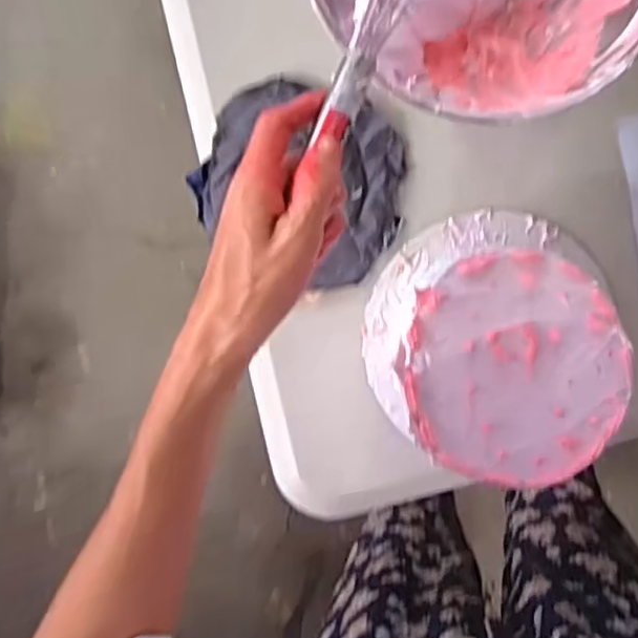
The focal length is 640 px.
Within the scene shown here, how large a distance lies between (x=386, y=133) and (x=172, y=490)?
27.8 cm

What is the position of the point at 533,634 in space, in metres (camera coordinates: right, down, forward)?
(0.176, 0.248, 0.540)

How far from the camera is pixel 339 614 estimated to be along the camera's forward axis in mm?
646

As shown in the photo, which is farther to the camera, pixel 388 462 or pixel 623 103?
pixel 388 462

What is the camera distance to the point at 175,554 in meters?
0.35

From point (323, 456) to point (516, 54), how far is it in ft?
1.10

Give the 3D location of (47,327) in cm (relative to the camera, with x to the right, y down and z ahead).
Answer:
(-47.2, 0.0, 131.3)

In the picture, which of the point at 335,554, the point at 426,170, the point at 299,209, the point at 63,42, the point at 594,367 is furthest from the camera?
the point at 63,42

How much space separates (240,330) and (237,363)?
0.059ft

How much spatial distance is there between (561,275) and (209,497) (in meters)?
1.06

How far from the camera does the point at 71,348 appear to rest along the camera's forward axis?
131.5 centimetres

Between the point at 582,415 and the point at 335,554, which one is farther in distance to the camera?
the point at 335,554

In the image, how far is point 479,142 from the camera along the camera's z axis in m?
0.47

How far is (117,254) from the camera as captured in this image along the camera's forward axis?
50.34 inches

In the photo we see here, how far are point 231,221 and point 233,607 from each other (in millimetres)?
1150

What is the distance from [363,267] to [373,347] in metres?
0.06

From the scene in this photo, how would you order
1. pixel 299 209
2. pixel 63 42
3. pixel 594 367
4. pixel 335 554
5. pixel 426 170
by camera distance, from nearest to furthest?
pixel 299 209, pixel 594 367, pixel 426 170, pixel 335 554, pixel 63 42

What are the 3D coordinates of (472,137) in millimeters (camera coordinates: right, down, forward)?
(119, -141, 474)

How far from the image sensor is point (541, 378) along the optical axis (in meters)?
0.40

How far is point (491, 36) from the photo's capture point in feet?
1.45

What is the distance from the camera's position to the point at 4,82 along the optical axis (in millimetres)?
1226

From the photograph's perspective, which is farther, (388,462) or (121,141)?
(121,141)

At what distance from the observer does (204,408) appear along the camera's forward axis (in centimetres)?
32.7
